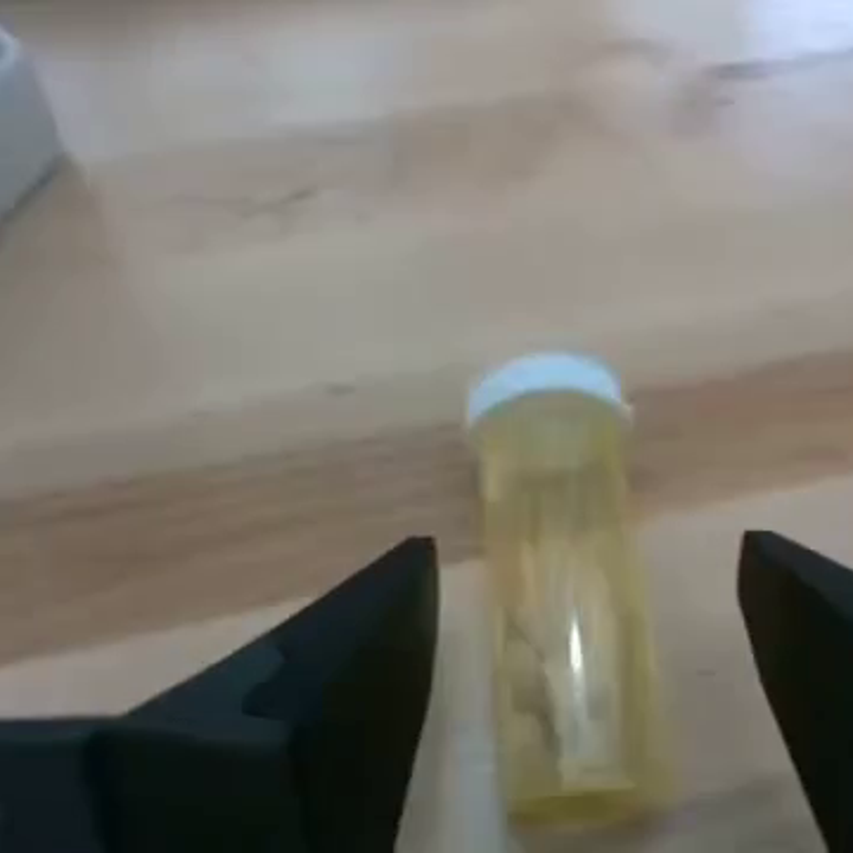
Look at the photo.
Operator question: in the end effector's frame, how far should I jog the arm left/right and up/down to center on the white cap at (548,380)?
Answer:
Left 0.5cm, then up 2.3cm.
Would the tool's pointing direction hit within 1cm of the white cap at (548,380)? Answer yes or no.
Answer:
No.
